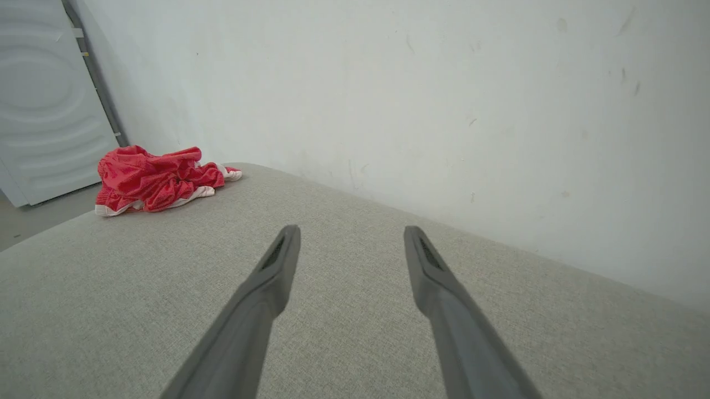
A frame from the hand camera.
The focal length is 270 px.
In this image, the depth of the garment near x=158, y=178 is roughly 38.2 centimeters.
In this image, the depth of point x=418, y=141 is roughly 47.6 centimeters.
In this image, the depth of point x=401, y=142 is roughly 49.8 centimeters.
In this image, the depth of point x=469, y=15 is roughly 35.3 centimeters.
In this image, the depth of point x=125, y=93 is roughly 117.7 centimeters.
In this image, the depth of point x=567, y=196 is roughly 37.9 centimeters.
